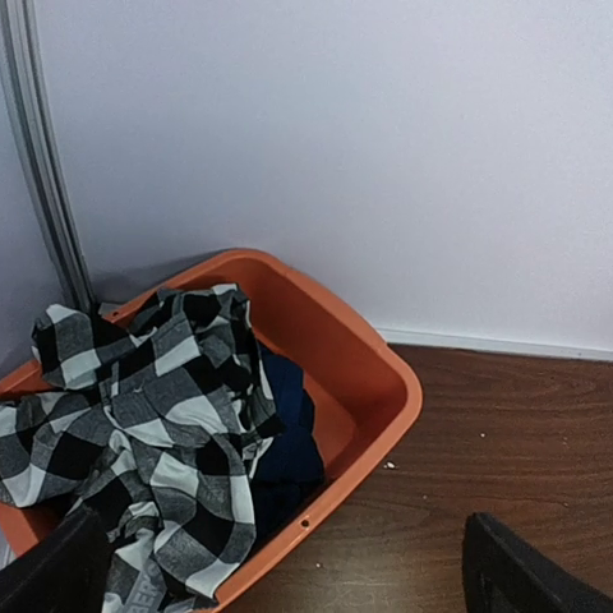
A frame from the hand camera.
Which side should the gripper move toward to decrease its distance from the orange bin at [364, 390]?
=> right
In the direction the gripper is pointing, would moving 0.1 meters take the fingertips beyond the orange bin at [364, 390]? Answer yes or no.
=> No.
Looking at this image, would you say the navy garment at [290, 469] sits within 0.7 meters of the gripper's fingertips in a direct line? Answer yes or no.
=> Yes.
